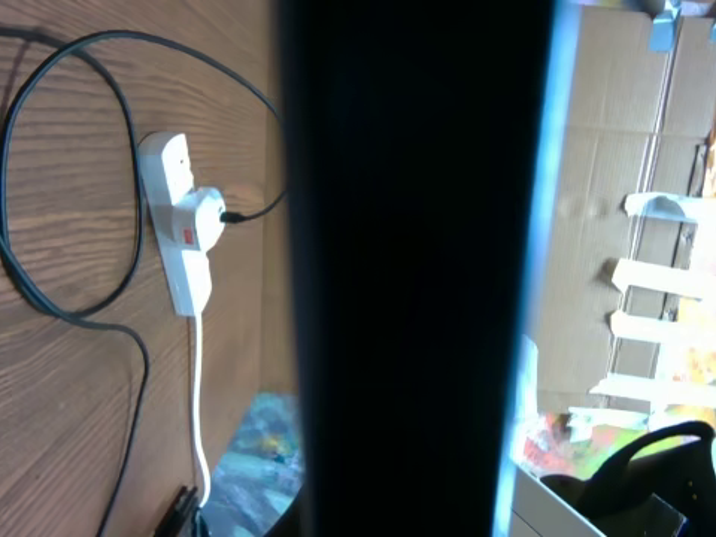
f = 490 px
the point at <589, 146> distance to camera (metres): 0.907
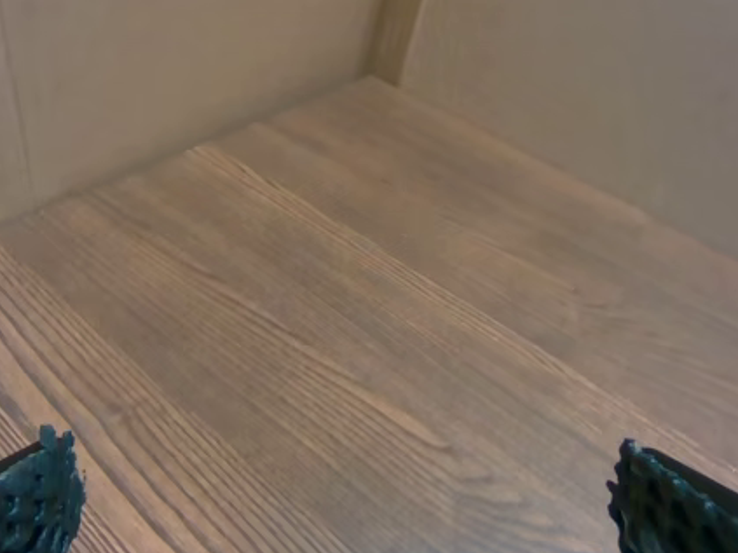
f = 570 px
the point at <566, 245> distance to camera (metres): 0.720
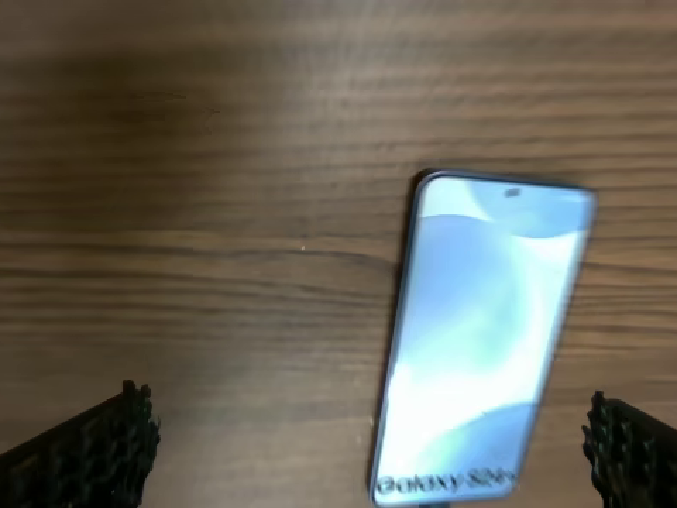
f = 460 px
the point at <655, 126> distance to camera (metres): 0.179
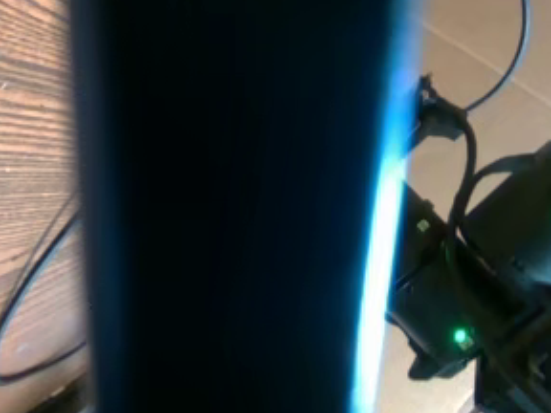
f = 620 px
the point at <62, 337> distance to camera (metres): 0.443
